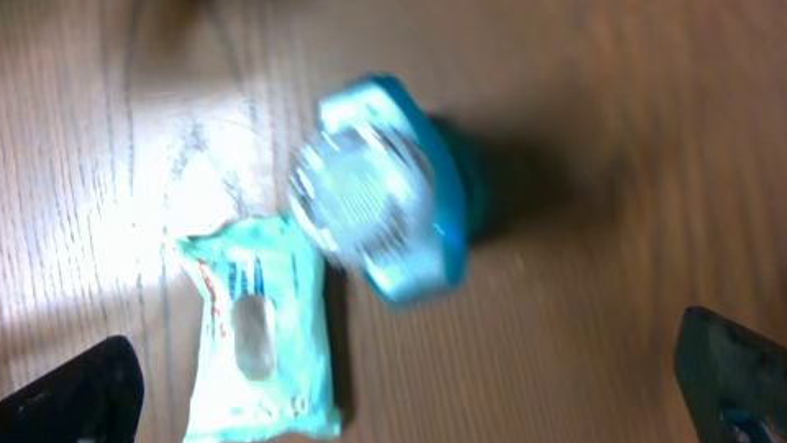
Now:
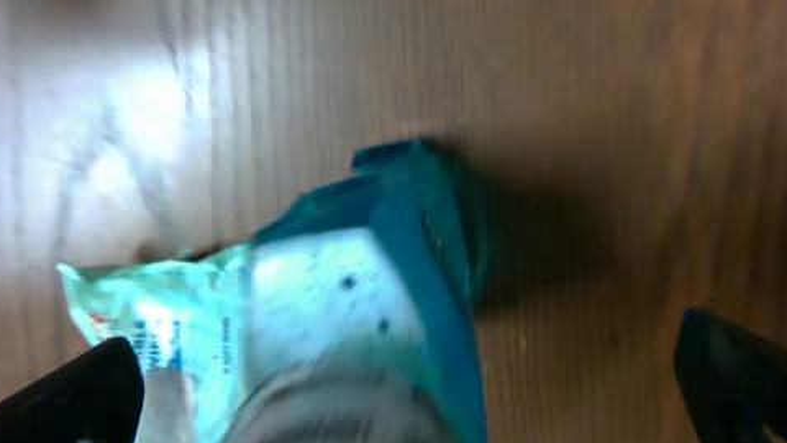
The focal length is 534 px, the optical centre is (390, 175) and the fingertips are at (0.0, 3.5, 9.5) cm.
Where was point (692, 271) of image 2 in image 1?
[636, 190]
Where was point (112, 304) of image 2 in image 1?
[211, 253]
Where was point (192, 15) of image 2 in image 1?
[253, 53]
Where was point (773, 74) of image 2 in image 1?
[667, 41]
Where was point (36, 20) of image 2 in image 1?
[143, 71]
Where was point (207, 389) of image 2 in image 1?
[284, 312]
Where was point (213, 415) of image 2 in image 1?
[290, 335]
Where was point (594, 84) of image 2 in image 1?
[537, 65]
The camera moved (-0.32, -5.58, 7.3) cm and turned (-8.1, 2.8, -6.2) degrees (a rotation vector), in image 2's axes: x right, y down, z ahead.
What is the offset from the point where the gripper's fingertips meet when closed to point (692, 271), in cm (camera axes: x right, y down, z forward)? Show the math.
Match in image 1: (636, 190)
Lens distortion: small
With the camera's turn undone = (636, 190) rotated by (8.1, -2.8, 6.2) degrees = (607, 140)
Parallax in y = 140 - 271 = -131 px
Pixels from centre = 140 - 175 = -35 px
Depth = (focal length × move down - pixels from centre × move ahead) / parallax = (534 × (-5.58) - (-35) × 7.3) / (-131) = (-2979.72 - (-255.5)) / (-131) = -2724.22 / (-131) = 20.8 cm
Right of the camera = (x - centre x) × depth / focal length = (692 - 390) × 20.8 / 534 = 11.8 cm
Down from the camera = (y - centre y) × depth / focal length = (271 - 175) × 20.8 / 534 = 3.7 cm
Offset = (right, down, depth) - fingertips = (11.8, 3.7, 20.8) - (0.0, 3.5, 9.5) = (11.8, 0.2, 11.3) cm
Would closing now pinch that exact spot? no
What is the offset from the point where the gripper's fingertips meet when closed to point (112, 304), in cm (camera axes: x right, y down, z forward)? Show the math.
Match in image 1: (211, 253)
Lens distortion: small
With the camera's turn undone = (211, 253) rotated by (8.1, -2.8, 6.2) degrees = (180, 156)
Parallax in y = 156 - 304 = -148 px
Pixels from centre = 156 - 175 = -19 px
Depth = (focal length × move down - pixels from centre × move ahead) / parallax = (534 × (-5.58) - (-19) × 7.3) / (-148) = (-2979.72 - (-138.7)) / (-148) = -2841.02 / (-148) = 19.2 cm
Right of the camera = (x - centre x) × depth / focal length = (112 - 390) × 19.2 / 534 = -10.0 cm
Down from the camera = (y - centre y) × depth / focal length = (304 - 175) × 19.2 / 534 = 4.6 cm
Offset = (right, down, depth) - fingertips = (-10.0, 4.6, 19.2) - (0.0, 3.5, 9.5) = (-10.0, 1.1, 9.7) cm
Would closing now pinch that exact spot? no
